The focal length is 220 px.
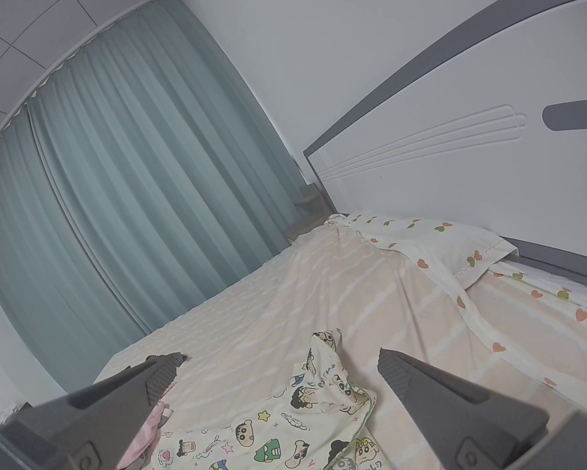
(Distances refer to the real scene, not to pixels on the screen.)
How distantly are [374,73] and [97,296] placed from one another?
2.179 meters

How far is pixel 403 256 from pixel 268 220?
1286 mm

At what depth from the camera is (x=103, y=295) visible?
1303 millimetres

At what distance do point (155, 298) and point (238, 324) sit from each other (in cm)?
109.0

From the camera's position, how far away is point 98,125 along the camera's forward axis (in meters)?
1.163

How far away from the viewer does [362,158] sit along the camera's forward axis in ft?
2.543

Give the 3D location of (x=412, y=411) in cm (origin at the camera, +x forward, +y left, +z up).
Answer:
(6.2, -4.8, -6.6)

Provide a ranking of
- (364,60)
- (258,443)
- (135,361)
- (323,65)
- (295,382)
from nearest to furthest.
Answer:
(258,443)
(295,382)
(364,60)
(323,65)
(135,361)

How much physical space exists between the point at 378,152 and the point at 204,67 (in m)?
1.518

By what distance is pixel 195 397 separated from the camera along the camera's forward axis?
0.467m

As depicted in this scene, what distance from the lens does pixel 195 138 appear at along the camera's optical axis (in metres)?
1.376

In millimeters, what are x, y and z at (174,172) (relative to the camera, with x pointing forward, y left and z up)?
(1361, 827, 454)

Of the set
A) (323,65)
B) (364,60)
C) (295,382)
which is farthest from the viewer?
(323,65)

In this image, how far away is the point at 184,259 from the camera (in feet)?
4.777

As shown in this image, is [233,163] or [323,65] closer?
[323,65]

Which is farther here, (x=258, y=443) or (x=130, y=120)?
(x=130, y=120)

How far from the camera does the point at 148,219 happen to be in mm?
1350

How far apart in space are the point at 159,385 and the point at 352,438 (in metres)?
0.320

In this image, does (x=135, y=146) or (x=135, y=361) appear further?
(x=135, y=146)

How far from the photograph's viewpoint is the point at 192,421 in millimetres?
389

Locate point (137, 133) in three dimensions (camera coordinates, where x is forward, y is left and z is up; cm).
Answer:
(126.1, 112.2, 76.7)

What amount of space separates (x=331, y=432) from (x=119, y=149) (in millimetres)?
1907

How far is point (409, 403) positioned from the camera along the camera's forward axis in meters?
0.065
